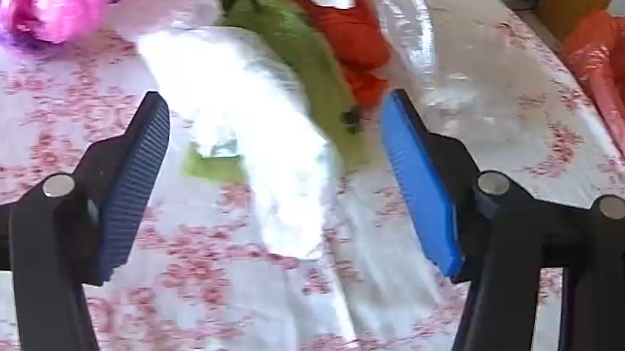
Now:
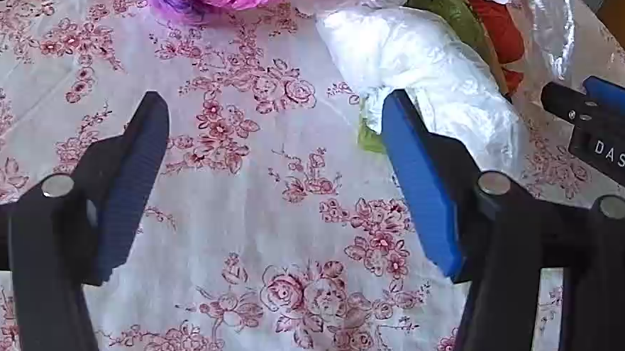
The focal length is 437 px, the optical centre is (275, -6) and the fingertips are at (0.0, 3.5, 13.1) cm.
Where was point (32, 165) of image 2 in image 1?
out of view
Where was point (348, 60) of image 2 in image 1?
[167, 85]
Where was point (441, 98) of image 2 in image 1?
[247, 121]
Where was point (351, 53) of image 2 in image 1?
[167, 78]
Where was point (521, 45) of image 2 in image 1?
[384, 49]
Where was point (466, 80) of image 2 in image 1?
[271, 100]
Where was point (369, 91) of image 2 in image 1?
[192, 115]
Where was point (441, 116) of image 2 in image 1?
[249, 141]
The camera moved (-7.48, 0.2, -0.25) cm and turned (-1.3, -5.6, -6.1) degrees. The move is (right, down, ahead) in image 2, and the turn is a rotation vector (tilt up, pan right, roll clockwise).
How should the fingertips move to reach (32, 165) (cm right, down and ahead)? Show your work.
Match in image 1: out of view, so can't triangulate
Estimated depth: about 15.9 cm
Right of the camera: about -10.6 cm
Down from the camera: about 7.5 cm
Offset = (right, down, depth) - fingertips = (-10.6, 7.5, 15.9) - (0.0, 3.5, 13.1) = (-10.6, 4.0, 2.8) cm
Would the fingertips close on that exact spot? no
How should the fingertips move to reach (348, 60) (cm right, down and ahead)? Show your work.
Match in image 1: (167, 85)
Lens distortion: small
Without the rotation = (167, 85) rotated by (1.3, 5.6, 6.1) degrees = (203, 64)
Parallax in x = 203 - 348 = -145 px
Pixels from centre = 203 - 275 = -72 px
Depth = (focal length * move right - pixels from centre * move ahead) / parallax = (437 * (-7.48) - (-72) * (-0.25)) / (-145) = (-3268.76 - 18) / (-145) = -3286.76 / (-145) = 22.7 cm
Right of the camera = (x - centre x) * depth / focal length = (348 - 275) * 22.7 / 437 = 3.8 cm
Down from the camera = (y - centre y) * depth / focal length = (60 - (-6)) * 22.7 / 437 = 3.4 cm
Offset = (right, down, depth) - fingertips = (3.8, 3.4, 22.7) - (0.0, 3.5, 13.1) = (3.8, -0.1, 9.6) cm
Would the fingertips close on that exact spot? no
